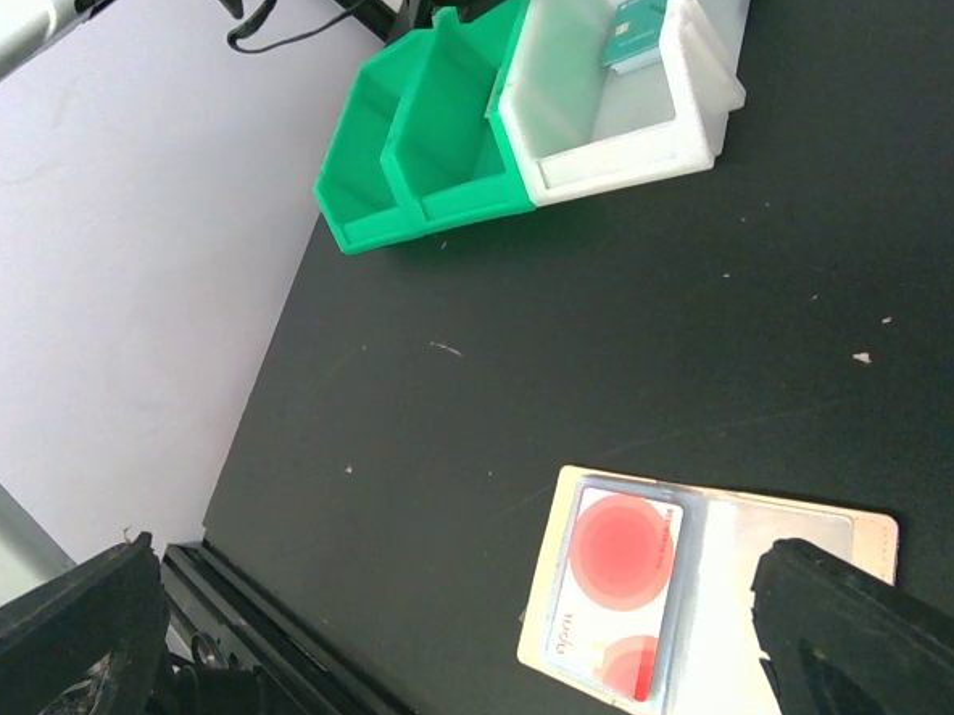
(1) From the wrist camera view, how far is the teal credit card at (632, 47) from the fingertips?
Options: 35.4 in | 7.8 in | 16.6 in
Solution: 16.6 in
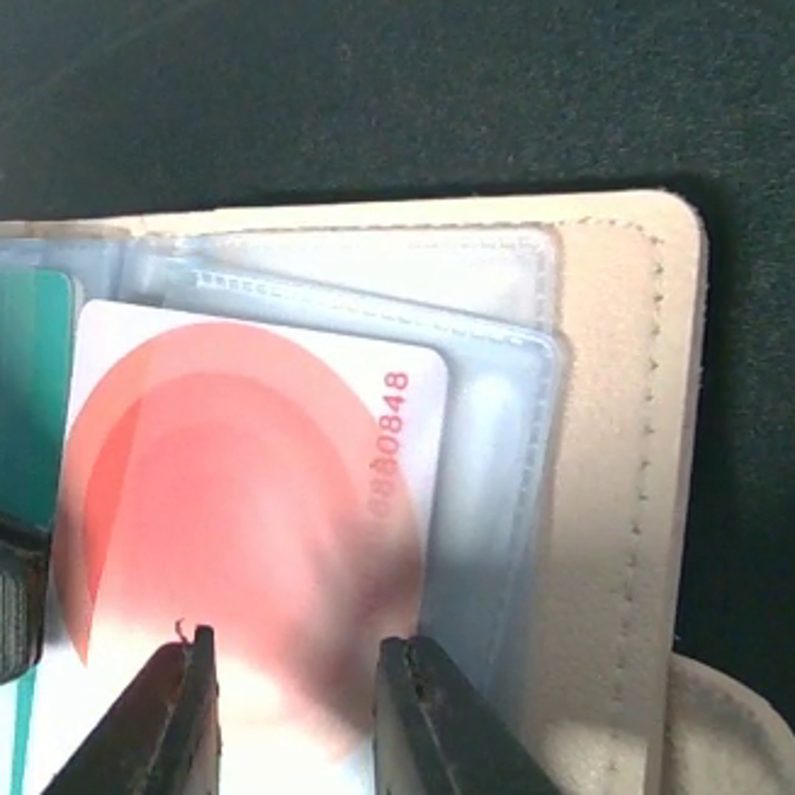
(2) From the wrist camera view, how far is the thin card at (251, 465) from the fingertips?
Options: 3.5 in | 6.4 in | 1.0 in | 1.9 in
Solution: 1.0 in
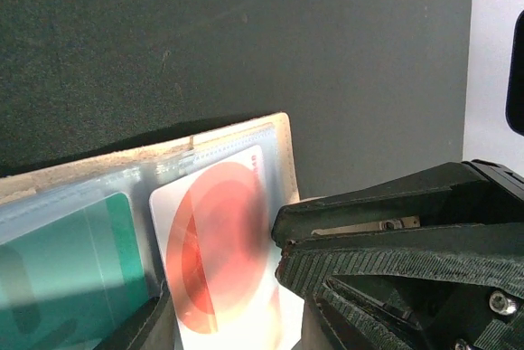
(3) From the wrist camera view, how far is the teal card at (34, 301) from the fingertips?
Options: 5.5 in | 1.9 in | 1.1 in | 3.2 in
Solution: 1.9 in
